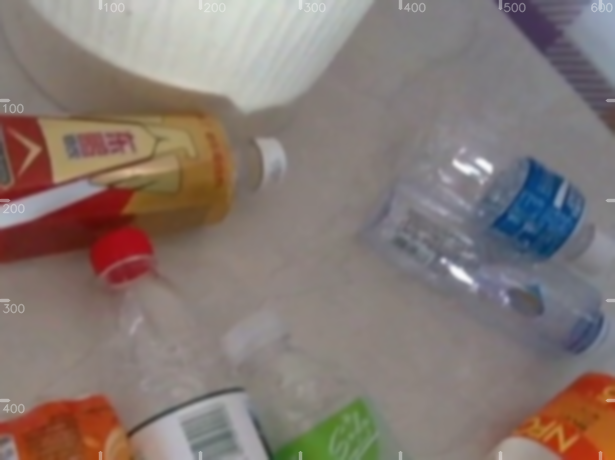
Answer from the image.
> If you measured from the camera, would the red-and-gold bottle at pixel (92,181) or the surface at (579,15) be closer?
the red-and-gold bottle at pixel (92,181)
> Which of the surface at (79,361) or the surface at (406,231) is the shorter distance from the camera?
the surface at (79,361)
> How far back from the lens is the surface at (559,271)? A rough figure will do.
48 centimetres
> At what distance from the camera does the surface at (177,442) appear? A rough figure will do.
30 centimetres
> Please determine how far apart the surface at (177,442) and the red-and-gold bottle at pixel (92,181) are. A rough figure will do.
13 centimetres
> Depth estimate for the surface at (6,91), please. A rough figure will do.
43 centimetres
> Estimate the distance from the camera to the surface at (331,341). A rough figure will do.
43 centimetres
